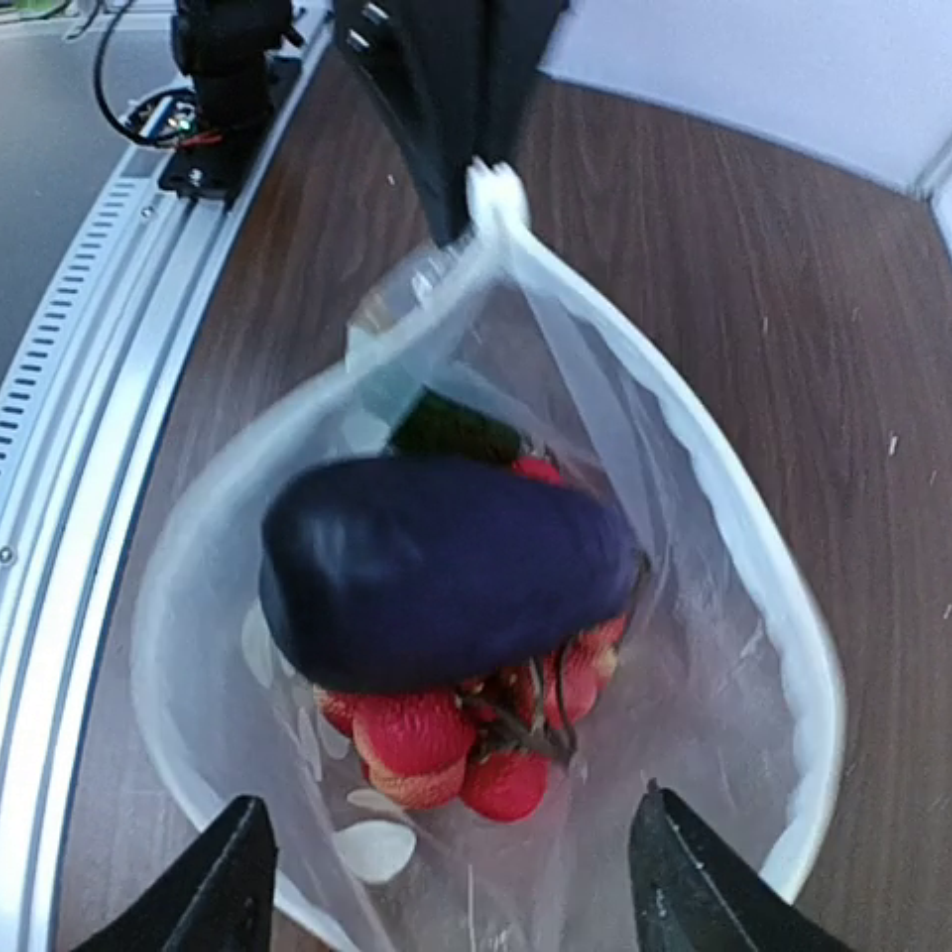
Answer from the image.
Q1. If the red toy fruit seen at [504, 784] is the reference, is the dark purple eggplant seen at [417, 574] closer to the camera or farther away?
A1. closer

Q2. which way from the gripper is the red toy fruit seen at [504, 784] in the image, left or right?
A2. right

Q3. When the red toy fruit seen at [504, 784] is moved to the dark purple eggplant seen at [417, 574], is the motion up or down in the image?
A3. up

